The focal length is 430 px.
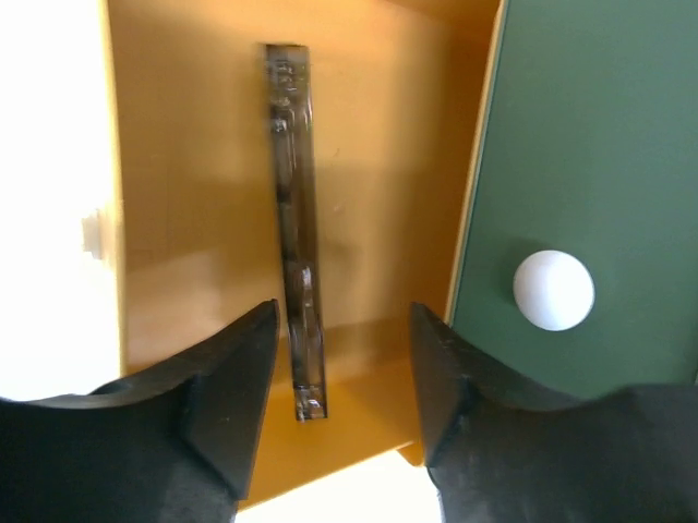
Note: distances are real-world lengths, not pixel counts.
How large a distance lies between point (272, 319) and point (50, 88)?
0.100 meters

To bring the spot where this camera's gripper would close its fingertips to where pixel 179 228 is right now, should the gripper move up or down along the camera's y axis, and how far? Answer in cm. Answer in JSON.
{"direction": "up", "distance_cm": 3.1}

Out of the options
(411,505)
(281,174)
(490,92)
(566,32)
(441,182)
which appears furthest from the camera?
(411,505)

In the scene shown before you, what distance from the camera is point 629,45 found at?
0.322 ft

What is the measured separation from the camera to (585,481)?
0.042m

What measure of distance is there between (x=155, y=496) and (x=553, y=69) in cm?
13.1

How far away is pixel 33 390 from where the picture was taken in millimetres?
151

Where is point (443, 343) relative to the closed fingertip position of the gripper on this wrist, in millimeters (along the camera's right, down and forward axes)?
(26, 1, -46)

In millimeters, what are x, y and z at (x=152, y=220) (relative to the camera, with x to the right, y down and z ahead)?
(-76, -14, 157)

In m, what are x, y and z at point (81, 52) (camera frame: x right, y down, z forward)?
(-0.087, -0.065, 0.133)

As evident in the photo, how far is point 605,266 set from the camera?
10.6cm

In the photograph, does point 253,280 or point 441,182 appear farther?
point 441,182

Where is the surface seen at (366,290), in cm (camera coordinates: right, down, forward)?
(0.4, 1.6, 21.6)

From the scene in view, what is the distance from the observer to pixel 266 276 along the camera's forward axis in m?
0.187

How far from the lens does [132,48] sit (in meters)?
0.138

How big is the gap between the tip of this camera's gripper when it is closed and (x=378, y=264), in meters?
0.070

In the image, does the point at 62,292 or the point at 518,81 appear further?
the point at 62,292

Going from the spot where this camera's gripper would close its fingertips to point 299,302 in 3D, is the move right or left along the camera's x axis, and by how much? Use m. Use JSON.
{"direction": "left", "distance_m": 0.021}

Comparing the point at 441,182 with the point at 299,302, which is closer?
the point at 299,302

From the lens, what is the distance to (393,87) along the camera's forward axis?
19.5 cm

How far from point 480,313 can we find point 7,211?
0.505 ft

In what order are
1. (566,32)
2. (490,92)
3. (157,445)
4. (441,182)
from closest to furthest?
(157,445)
(566,32)
(490,92)
(441,182)

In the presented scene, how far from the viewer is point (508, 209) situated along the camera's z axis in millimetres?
128

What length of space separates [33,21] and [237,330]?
11.0 cm

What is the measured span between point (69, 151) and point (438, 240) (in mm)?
168

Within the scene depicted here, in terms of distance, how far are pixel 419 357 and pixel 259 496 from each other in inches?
3.03

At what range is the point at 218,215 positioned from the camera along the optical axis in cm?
16.9
